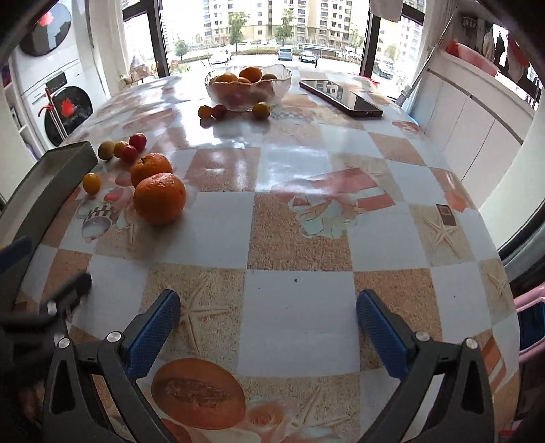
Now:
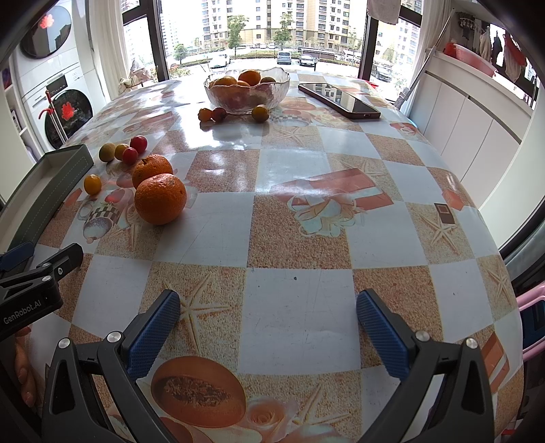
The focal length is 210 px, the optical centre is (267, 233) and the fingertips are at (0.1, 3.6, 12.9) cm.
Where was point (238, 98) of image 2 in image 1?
[239, 95]
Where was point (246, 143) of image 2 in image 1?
[246, 141]
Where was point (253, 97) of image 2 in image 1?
[254, 94]
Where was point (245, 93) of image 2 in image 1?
[246, 90]
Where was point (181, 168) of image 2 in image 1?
[181, 166]
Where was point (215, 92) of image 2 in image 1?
[215, 89]
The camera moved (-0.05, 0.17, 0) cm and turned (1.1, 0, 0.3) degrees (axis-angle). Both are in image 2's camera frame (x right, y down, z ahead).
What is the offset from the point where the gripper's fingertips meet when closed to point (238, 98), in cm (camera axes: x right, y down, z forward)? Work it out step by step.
In image 1: (239, 95)
Lens distortion: too large to triangulate
Depth by eye ≈ 22.1 cm
Right of the camera ≈ -3.5 cm
Down from the camera ≈ -16.7 cm
From the fingertips = (right, down, depth) - fingertips = (-3.5, -16.7, 22.1) - (0.1, 3.6, 12.9) = (-3.6, -20.3, 9.2) cm
Would closing now pinch that exact spot? no
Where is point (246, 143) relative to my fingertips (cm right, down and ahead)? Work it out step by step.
In image 1: (246, 141)
Lens distortion: small
Without the rotation = (246, 141) rotated by (-1.1, 0, -0.3) degrees = (246, 146)
Disparity in y = 146 - 143 = 3 px, too small to triangulate
Depth by eye ≈ 20.4 cm
Right of the camera ≈ -2.2 cm
Down from the camera ≈ -9.3 cm
From the fingertips = (right, down, depth) - fingertips = (-2.2, -9.3, 20.4) - (0.1, 3.6, 12.9) = (-2.3, -12.9, 7.5) cm
Would closing now pinch that exact spot? no
